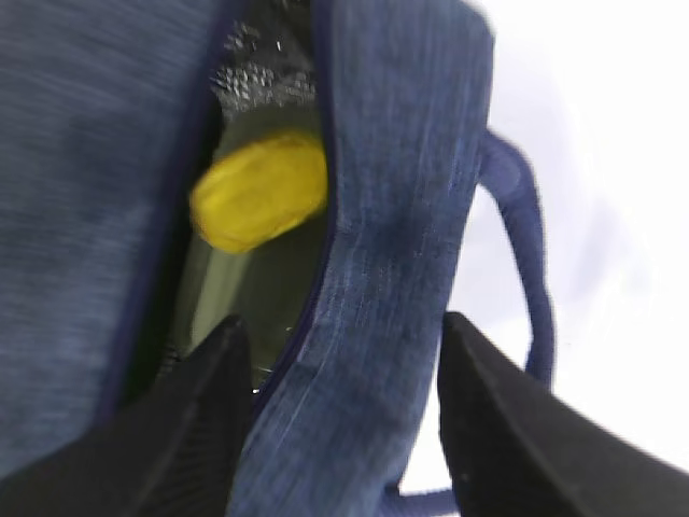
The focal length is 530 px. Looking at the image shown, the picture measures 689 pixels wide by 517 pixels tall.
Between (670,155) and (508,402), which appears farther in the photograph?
(670,155)

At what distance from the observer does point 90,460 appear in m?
0.067

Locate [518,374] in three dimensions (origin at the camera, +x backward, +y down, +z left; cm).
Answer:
(-9.1, 2.3, -2.9)

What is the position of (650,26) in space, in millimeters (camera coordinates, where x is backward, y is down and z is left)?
(-350, -140, -200)

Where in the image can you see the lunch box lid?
[216,284]

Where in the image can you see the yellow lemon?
(259, 191)

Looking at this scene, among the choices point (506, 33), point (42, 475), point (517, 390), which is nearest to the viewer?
point (42, 475)

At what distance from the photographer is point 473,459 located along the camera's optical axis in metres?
0.094

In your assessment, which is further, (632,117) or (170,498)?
(632,117)

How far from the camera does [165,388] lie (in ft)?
0.282

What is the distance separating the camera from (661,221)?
35.1cm

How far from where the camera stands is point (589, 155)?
34.8 centimetres

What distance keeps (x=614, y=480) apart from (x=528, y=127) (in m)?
0.314

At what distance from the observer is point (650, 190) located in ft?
1.151

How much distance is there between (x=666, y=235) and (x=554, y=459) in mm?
341

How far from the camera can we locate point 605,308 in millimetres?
350

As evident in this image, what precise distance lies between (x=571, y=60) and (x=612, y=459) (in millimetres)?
335

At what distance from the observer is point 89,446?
0.231 feet

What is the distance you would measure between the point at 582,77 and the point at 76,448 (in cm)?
36.2
